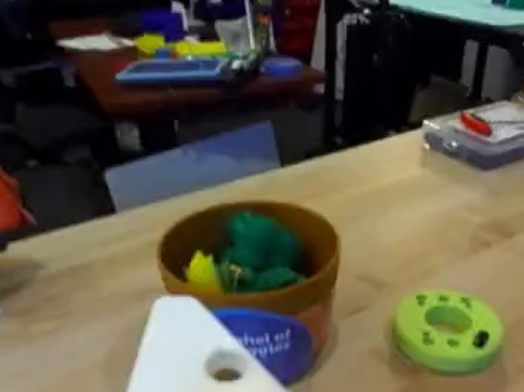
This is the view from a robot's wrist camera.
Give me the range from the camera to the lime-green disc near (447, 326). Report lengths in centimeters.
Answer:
46.5 cm
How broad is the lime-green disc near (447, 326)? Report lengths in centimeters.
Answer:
8.5 cm
